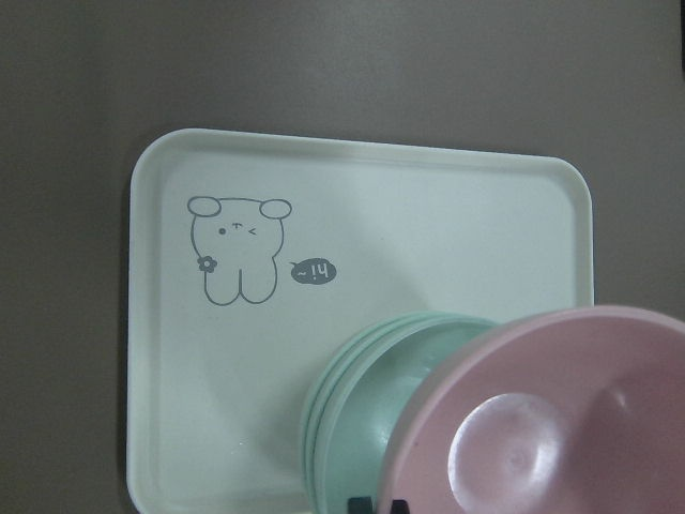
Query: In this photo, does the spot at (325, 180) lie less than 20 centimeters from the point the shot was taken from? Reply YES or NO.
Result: NO
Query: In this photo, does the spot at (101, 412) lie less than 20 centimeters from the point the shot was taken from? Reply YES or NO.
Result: NO
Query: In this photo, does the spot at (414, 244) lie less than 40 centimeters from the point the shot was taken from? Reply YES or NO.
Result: YES
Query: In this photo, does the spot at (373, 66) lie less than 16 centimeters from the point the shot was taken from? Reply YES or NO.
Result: NO
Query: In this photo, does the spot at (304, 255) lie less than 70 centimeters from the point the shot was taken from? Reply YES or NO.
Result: YES
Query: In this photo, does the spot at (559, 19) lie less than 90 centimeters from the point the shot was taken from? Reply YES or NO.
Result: YES
